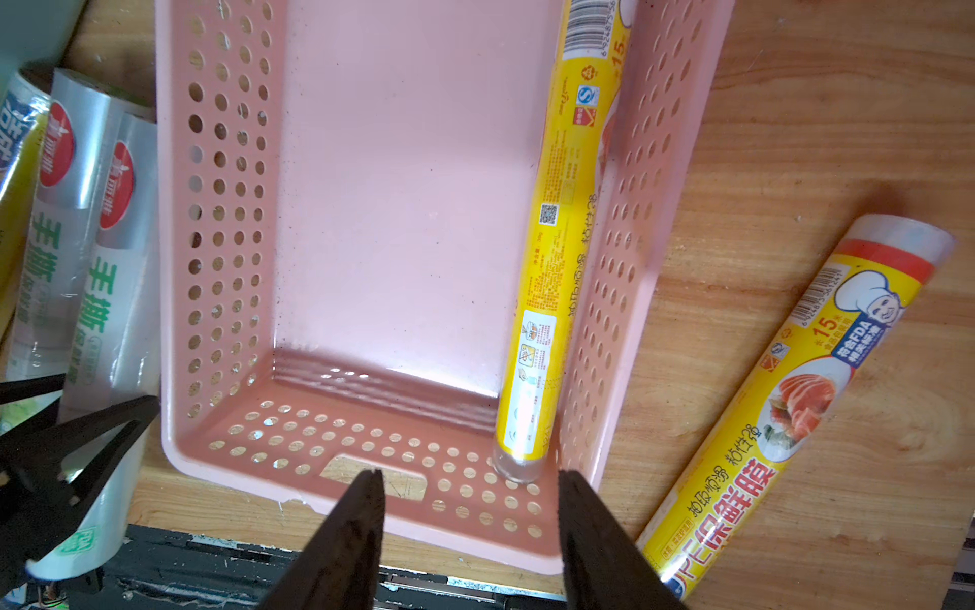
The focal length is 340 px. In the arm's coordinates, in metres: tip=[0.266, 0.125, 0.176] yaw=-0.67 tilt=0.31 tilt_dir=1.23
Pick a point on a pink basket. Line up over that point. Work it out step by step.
Pink basket: pixel (350, 121)
Where the gripper would land: (504, 334)
Gap right in the picture ≈ -0.110 m
Gap up in the picture ≈ 0.141 m
Picture right, in the arm's axes = (cos(yaw), sin(yaw)) = (cos(-0.67), sin(-0.67)) = (0.784, -0.621)
Picture up, in the arm's axes = (-sin(yaw), cos(yaw)) = (0.621, 0.784)
Move = gap right × picture right + gap up × picture up = -0.110 × (0.784, -0.621) + 0.141 × (0.621, 0.784) = (0.001, 0.179) m
Goal = tip + move = (0.266, 0.125) + (0.001, 0.179) = (0.267, 0.304) m
Distance to move = √(0.001² + 0.179²) = 0.179 m
Lined up before the move (within 0.02 m)? 0.179 ≥ 0.02, so no
